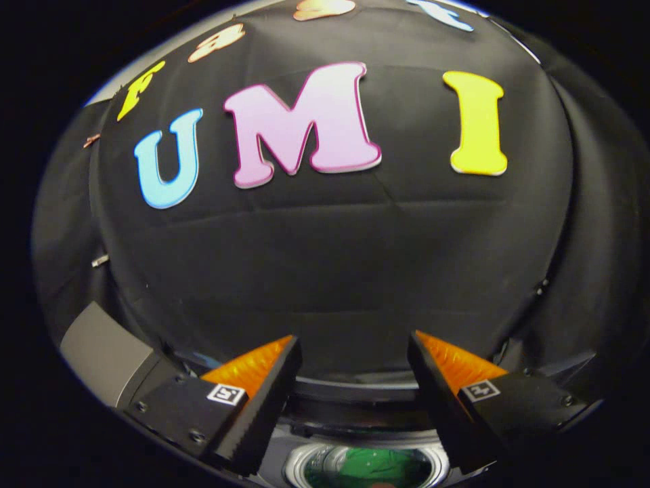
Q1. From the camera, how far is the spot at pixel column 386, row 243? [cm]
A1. 54.8 cm

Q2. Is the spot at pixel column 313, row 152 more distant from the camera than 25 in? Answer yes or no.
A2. no

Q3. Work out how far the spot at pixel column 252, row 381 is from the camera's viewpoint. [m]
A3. 0.084 m

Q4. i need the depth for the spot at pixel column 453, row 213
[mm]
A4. 489 mm

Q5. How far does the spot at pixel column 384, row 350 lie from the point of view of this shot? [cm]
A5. 65.0 cm

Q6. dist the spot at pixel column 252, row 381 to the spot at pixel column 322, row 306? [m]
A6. 0.574 m

